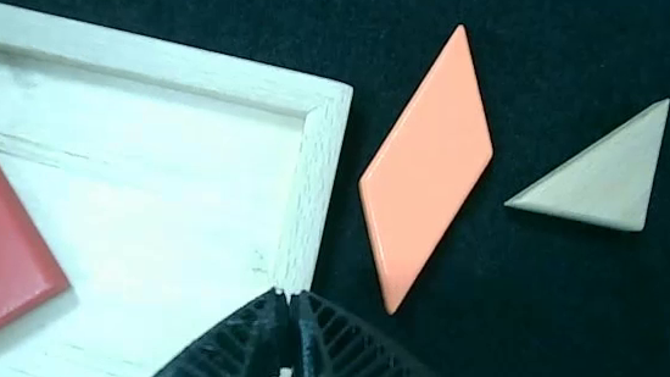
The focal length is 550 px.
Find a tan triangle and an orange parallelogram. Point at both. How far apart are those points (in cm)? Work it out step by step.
Tan triangle: at (593, 179), depth ≈ 14.2 cm
Orange parallelogram: at (426, 167), depth ≈ 13.9 cm
Gap across the image ≈ 4.4 cm
Depth gap = 14.2 - 13.9 = 0.3 cm
Distance = √(gap across the image² + depth gap²) = √(4.4² + 0.3²) = 4.4 cm
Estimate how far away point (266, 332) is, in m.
0.114
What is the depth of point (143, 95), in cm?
14.4
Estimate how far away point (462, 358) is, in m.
0.148
